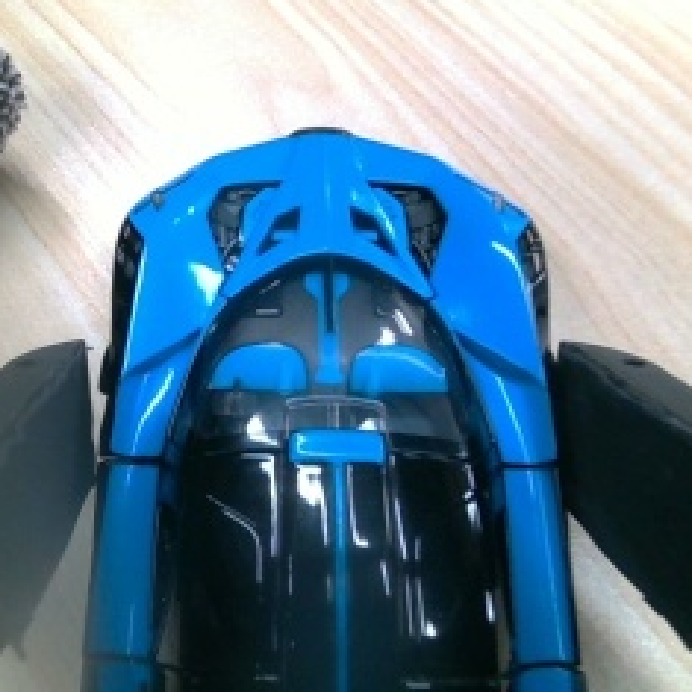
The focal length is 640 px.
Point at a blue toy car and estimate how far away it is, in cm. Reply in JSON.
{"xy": [331, 546], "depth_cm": 7.1}
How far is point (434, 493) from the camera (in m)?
0.075
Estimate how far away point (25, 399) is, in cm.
7.5
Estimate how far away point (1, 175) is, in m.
0.135
